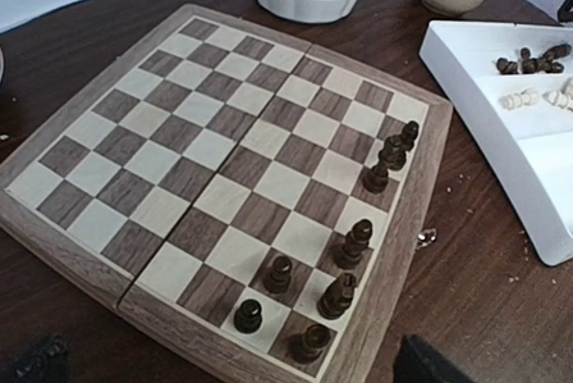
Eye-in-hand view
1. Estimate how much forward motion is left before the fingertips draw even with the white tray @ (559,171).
Approx. 0.226 meters
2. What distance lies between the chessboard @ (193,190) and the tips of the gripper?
Approx. 0.195 meters
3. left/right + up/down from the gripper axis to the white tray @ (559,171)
0.311 meters to the right and 0.075 meters down
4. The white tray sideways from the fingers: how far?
0.311 meters to the right
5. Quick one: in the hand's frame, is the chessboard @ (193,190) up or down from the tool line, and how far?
0.062 meters down
